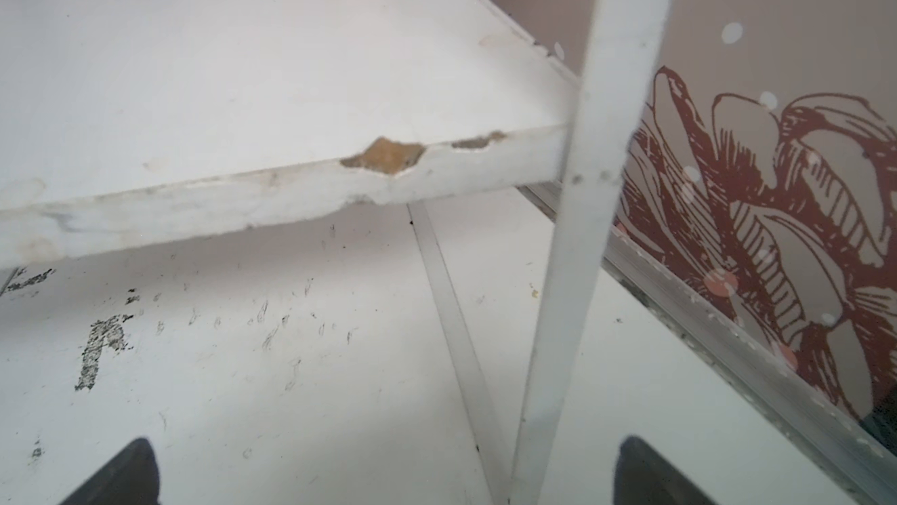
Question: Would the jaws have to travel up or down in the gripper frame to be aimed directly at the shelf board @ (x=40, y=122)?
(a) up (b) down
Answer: (a) up

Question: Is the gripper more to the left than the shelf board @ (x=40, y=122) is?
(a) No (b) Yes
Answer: (a) No

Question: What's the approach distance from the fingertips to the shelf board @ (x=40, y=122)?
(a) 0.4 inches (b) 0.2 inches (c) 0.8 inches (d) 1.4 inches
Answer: (d) 1.4 inches

